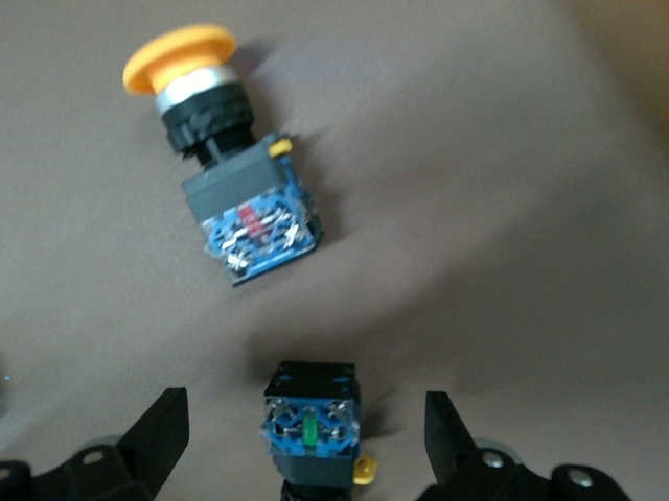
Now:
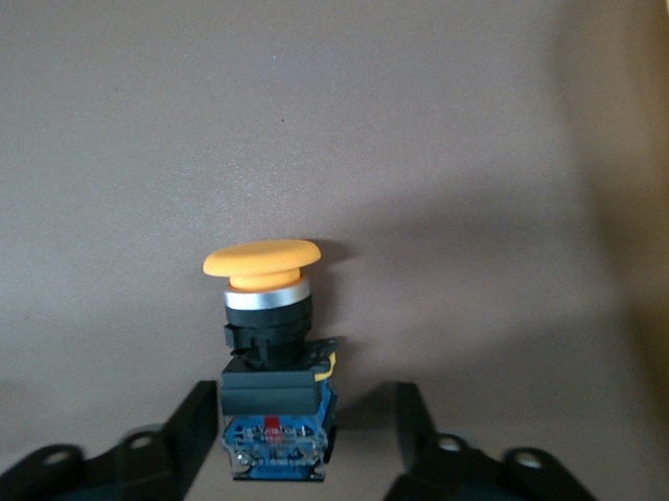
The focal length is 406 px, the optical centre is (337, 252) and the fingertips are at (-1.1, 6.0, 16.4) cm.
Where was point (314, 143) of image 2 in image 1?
out of view
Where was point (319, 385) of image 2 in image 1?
[280, 166]
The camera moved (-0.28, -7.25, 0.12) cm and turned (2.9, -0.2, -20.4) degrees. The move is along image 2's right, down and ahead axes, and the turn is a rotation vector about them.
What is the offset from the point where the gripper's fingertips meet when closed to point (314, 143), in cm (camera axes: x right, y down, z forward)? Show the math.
Same point in image 1: out of view, so can't triangulate
Depth ≈ 15.0 cm
Right of the camera = (x − centre x) × depth / focal length = (314 − 337) × 15.0 / 406 = -0.8 cm
Down from the camera = (y − centre y) × depth / focal length = (143 − 252) × 15.0 / 406 = -4.0 cm
Offset = (right, down, depth) − fingertips = (-0.8, -4.0, 15.0) − (-1.1, 6.0, 16.4) = (0.3, -10.0, -1.4) cm
Between the fingers? no
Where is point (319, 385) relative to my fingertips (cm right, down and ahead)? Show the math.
Same point in image 1: (280, 166)
Lens distortion: small
With the camera's turn undone = (280, 166) rotated by (-2.9, 0.2, 20.4) degrees = (312, 173)
Disparity in y = 173 − 385 = -212 px
Pixels from centre = 173 − 252 = -79 px
Depth = (focal length × move down − pixels from centre × move ahead) / disparity = (406 × (-7.25) − (-79) × 0.12) / (-212) = (-2943.5 − (-9.48)) / (-212) = -2934.02 / (-212) = 13.8 cm
Right of the camera = (x − centre x) × depth / focal length = (319 − 337) × 13.8 / 406 = -0.6 cm
Down from the camera = (y − centre y) × depth / focal length = (385 − 252) × 13.8 / 406 = 4.5 cm
Offset = (right, down, depth) − fingertips = (-0.6, 4.5, 13.8) − (-1.1, 6.0, 16.4) = (0.5, -1.5, -2.6) cm
Between the fingers? maybe
